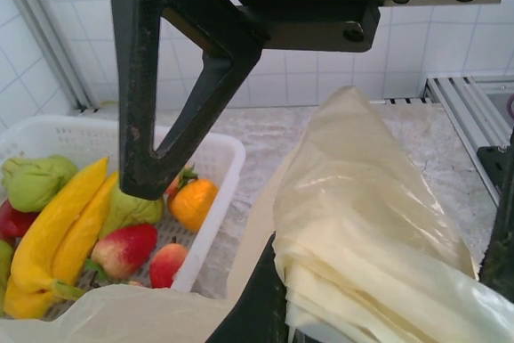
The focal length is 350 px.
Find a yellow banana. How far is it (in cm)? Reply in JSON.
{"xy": [53, 226], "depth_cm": 39.2}
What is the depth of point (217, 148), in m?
0.438
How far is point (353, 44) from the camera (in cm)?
12.6
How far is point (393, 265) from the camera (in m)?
0.069
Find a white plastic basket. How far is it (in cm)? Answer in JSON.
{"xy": [218, 152], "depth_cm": 44.0}
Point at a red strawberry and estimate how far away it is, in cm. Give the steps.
Location: (124, 249)
Edge pixels: (104, 269), (148, 225)
Apparent size = √((148 − 104)² + (269 − 225)²) = 62 px
True size ≈ 6.8 cm
Depth = focal length × true size / apparent size = 350 × 6.8 / 62 = 38.4 cm
